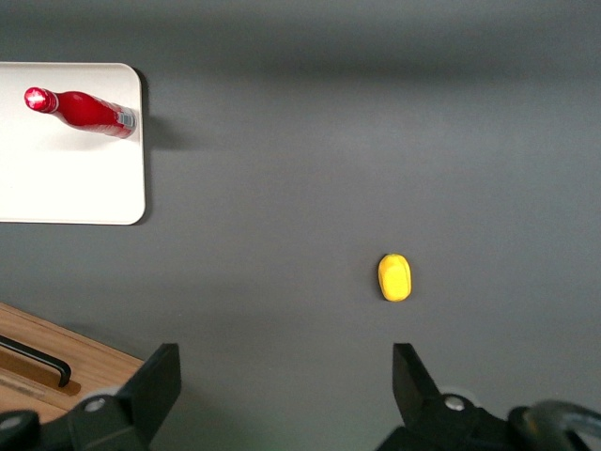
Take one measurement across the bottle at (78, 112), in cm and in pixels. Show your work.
Physical span ≈ 4.7 cm
Opposite edges: (74, 126), (85, 93)
Span in pixels = sqrt((85 - 74)^2 + (126 - 93)^2) = 35 px
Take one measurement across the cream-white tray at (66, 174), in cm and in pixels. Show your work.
Physical span ≈ 26.7 cm
Opposite edges: (72, 63), (72, 223)
Span in pixels = 223 - 63 = 160 px
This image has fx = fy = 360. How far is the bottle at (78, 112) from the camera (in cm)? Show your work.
Distance from the camera = focal length * physical span / span in pixels = 360 * 4.7 / 35 = 48.3 cm
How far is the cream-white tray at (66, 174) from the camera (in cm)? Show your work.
Distance from the camera = focal length * physical span / span in pixels = 360 * 26.7 / 160 = 60.1 cm
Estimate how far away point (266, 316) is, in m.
0.641
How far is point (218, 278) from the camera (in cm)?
63.4
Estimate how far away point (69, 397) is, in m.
0.517
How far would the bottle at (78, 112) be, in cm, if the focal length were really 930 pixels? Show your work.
Distance from the camera = focal length * physical span / span in pixels = 930 * 4.7 / 35 = 124.9 cm
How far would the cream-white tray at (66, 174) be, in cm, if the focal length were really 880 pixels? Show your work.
Distance from the camera = focal length * physical span / span in pixels = 880 * 26.7 / 160 = 146.8 cm
